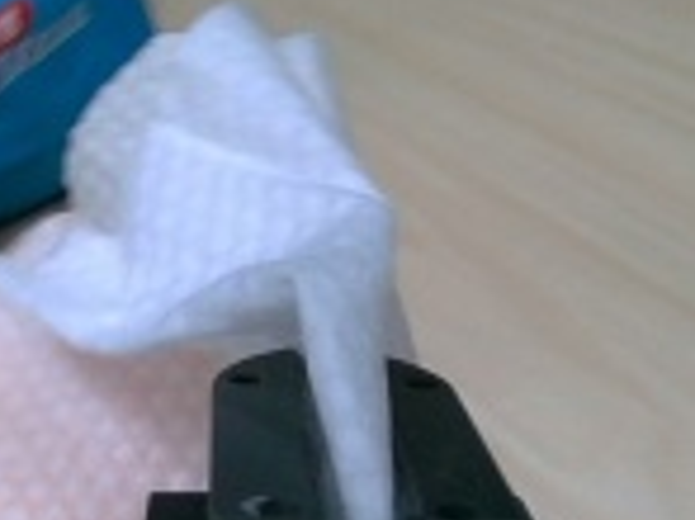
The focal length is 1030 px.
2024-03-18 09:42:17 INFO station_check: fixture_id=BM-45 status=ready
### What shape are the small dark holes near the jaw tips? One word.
Oval

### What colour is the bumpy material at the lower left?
Pale pink

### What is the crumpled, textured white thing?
It is a wipe or a piece of thin cloth.

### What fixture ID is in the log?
The fixture ID is BM-45.

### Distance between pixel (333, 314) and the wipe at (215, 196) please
20 millimetres.

